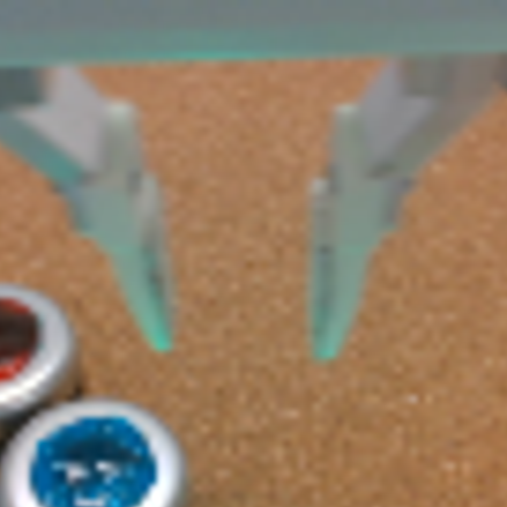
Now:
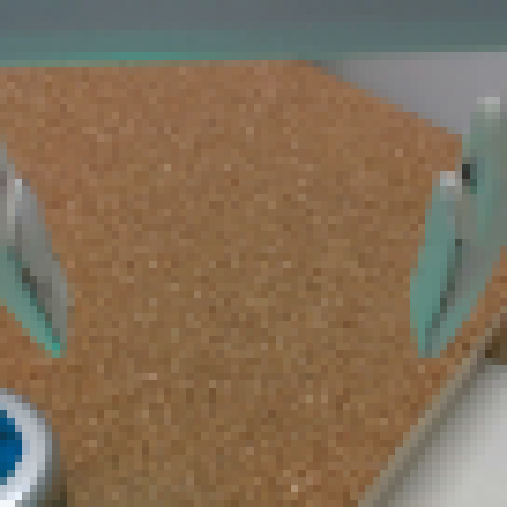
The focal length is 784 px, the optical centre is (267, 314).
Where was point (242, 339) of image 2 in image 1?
[390, 390]
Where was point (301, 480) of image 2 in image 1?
out of view
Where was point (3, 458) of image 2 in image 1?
[137, 481]
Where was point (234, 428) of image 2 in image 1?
[367, 486]
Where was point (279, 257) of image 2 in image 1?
[444, 307]
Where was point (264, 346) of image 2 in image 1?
[412, 401]
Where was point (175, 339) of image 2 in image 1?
[321, 379]
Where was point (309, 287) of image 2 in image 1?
[471, 345]
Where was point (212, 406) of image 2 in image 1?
[347, 457]
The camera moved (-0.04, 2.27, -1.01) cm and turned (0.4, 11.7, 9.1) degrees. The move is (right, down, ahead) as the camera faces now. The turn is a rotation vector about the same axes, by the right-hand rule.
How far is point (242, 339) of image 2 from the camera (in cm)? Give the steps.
Same point in image 1: (390, 390)
Lens distortion: small
With the camera's turn undone = (390, 390) rotated by (-0.4, -11.7, -9.1) degrees = (240, 387)
Shift in y = 387 − 339 = 48 px
Pixels from centre = 387 − 314 = 73 px
Depth = (focal length × move down − pixels from centre × move ahead) ÷ shift = (784 × 2.27 − 73 × (-1.01)) ÷ 48 = (1779.68 − (-73.73)) ÷ 48 = 1853.41 ÷ 48 = 38.6 cm
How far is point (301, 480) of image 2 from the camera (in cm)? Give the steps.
Same point in image 1: out of view, so can't triangulate
Depth ≈ 32.8 cm
